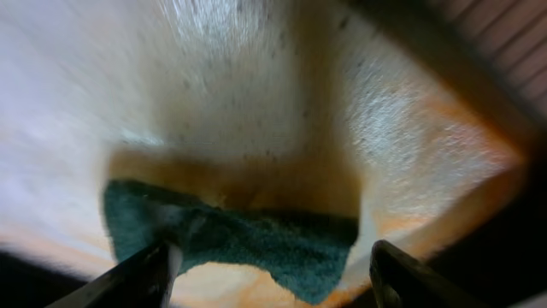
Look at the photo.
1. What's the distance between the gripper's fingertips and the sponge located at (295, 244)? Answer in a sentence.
The gap between the jaw tips and the sponge is about 1.0 cm.
